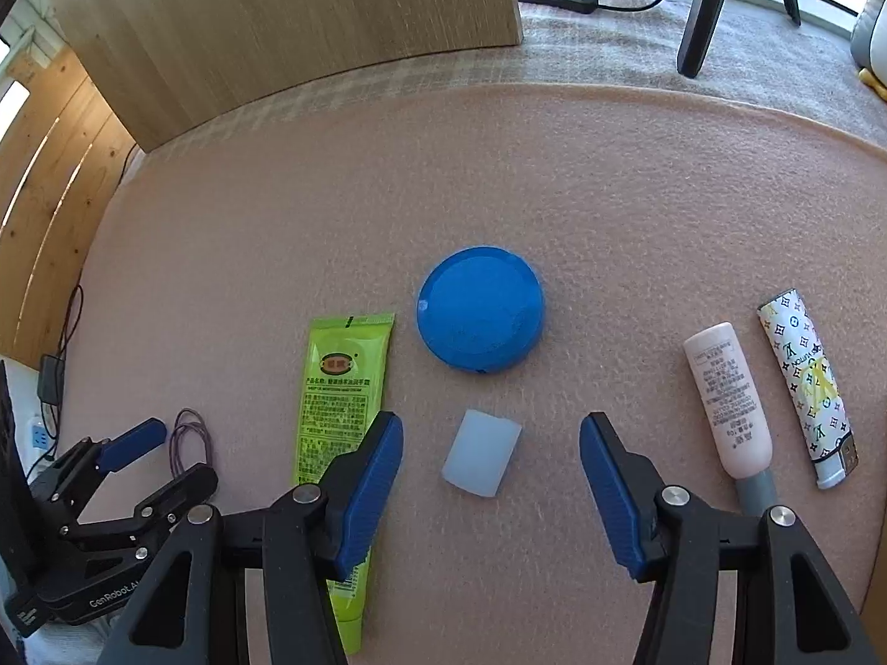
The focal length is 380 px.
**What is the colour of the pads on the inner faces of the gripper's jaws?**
Blue

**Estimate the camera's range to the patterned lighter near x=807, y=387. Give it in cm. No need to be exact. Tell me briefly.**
11 centimeters.

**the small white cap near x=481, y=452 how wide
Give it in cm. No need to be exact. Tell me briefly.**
2 centimeters wide.

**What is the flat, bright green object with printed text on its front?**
A squeeze tube

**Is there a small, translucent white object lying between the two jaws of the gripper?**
Yes, a small, translucent white object lies between the two jaws.

